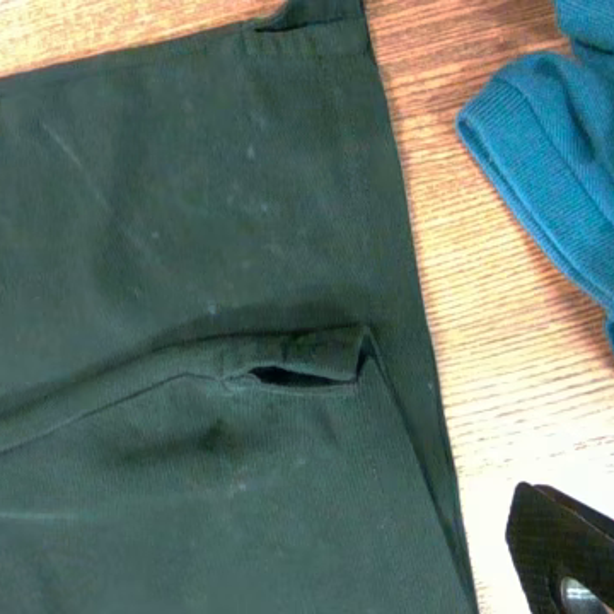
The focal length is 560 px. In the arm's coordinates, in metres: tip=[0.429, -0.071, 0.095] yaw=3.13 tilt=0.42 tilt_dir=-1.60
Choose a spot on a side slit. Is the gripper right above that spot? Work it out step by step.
Side slit: pixel (302, 362)
Going straight down, the gripper lands at: (254, 398)
Error right in the picture: about 0.017 m
Error up in the picture: about 0.014 m
Picture right, in the arm's axes = (cos(yaw), sin(yaw)) = (cos(3.13), sin(3.13)) = (-1.000, 0.012)
Picture up, in the arm's axes = (-sin(yaw), cos(yaw)) = (-0.012, -1.000)
Move = error right * picture right + error up * picture up = 0.017 * (-1.000, 0.012) + 0.014 * (-0.012, -1.000) = (-0.017, -0.014) m
New position = tip + move = (0.429, -0.071) + (-0.017, -0.014) = (0.412, -0.085) m
Length of the move = sqrt((-0.017)^2 + (-0.014)^2) = 0.022 m
Lined up (within 0.02 m)? 0.022 >= 0.02, so no
